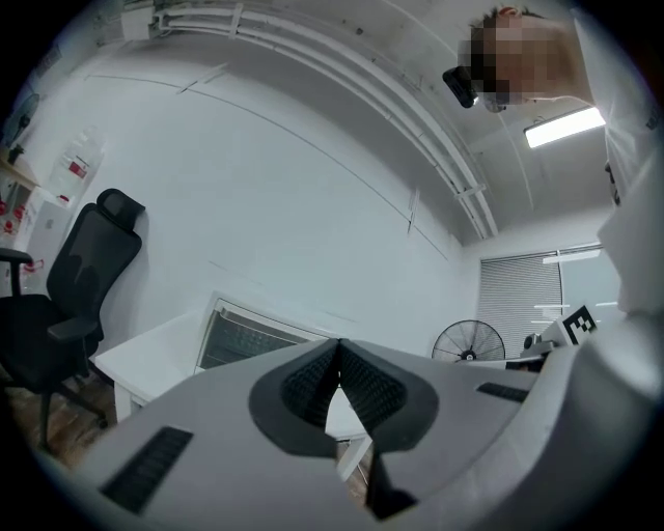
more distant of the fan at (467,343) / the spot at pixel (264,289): the fan at (467,343)
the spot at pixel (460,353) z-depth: 1.23 meters
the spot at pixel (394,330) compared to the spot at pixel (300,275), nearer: the spot at pixel (300,275)
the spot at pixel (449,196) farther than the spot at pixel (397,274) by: 0.87 meters
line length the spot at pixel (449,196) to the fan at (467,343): 2.24 meters
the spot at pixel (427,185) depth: 1.84 meters
